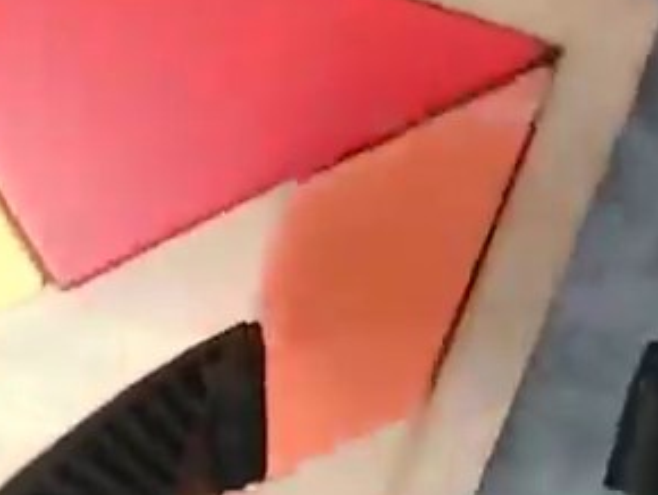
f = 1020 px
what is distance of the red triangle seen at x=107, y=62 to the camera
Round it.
~5 in.
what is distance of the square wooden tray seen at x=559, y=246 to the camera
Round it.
~5 in.
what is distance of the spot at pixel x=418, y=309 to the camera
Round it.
~5 in.
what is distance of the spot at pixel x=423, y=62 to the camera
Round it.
~5 in.
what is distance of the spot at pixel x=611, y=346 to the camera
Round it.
~6 in.
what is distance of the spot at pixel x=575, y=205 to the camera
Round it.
~5 in.
